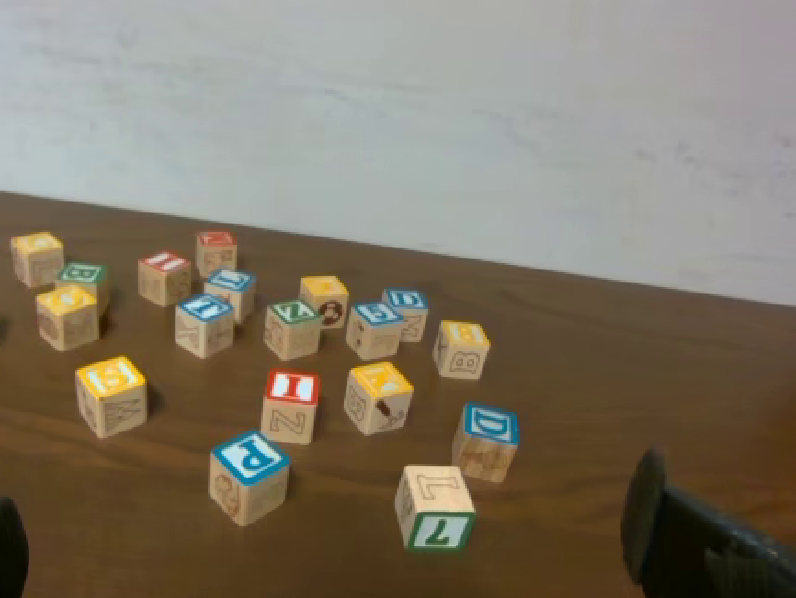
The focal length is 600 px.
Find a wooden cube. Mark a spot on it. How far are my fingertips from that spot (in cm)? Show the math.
Where the fingertips would meet: pixel (317, 547), depth ≈ 9.5 cm
Wooden cube: pixel (432, 503), depth ≈ 28.6 cm
Forward = object depth − fingertip depth = 28.6 − 9.5 = 19.1 cm
Right of the fingertips ≈ 5.5 cm
Down from the fingertips ≈ 4.9 cm
Straight-line distance = √(forward² + right² + down²) = √(19.1² + 5.5² + 4.9²) = 20.5 cm
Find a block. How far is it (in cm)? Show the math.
Position in the image: (249, 462)
Opposite edges: (221, 445), (274, 506)
Size in pixels = √((274 − 221)² + (506 − 445)²) = 81 px
Physical size ≈ 4.1 cm
Depth = focal length × physical size ÷ size in pixels = 600 × 4.1 ÷ 81 = 30.4 cm
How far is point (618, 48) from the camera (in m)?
0.519
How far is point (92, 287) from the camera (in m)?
0.420
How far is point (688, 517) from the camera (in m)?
0.079
